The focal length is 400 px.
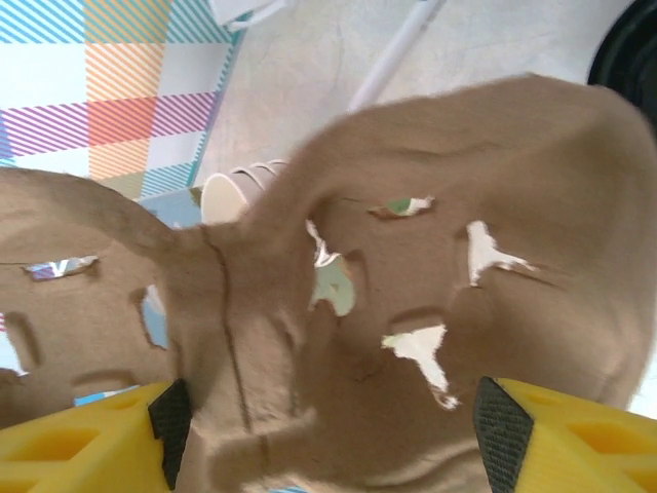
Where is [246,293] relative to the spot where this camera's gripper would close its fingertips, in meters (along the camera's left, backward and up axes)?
(0.019, 0.003, 0.025)

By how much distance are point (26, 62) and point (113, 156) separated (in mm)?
206

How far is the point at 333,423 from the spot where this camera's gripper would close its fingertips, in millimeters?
19

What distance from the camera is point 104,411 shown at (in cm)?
7.4

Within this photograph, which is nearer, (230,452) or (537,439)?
(537,439)

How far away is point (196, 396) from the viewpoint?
0.093 metres

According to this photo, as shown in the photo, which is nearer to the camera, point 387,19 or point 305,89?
point 387,19

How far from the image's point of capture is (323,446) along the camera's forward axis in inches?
4.11

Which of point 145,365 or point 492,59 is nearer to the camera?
point 145,365

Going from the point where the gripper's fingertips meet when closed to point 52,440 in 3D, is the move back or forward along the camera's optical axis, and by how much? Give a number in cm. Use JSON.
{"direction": "back", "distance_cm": 2.3}

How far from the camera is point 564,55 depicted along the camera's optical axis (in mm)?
245

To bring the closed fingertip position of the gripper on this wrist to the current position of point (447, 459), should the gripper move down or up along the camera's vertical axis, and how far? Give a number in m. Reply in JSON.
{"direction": "down", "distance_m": 0.023}

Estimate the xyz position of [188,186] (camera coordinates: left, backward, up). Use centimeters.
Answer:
(27.0, -80.3, 12.3)

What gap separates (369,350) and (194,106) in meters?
0.578

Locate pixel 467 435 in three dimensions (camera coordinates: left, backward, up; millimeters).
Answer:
(-40, -111, -52)

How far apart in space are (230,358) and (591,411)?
72 millimetres

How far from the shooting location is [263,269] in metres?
0.091

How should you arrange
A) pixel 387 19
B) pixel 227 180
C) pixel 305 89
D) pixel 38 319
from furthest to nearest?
pixel 305 89
pixel 387 19
pixel 227 180
pixel 38 319

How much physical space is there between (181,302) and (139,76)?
0.514 metres

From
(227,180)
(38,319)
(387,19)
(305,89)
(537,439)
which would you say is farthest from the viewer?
(305,89)

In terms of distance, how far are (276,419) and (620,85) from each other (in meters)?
0.208

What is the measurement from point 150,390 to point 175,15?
1.601 feet

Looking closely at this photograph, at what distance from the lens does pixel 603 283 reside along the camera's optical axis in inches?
4.12

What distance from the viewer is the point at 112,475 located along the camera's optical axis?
63 mm

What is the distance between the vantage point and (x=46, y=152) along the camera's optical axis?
1.749 ft

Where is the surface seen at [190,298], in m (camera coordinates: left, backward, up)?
(0.029, -0.087, -0.011)

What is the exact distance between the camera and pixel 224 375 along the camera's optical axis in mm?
92
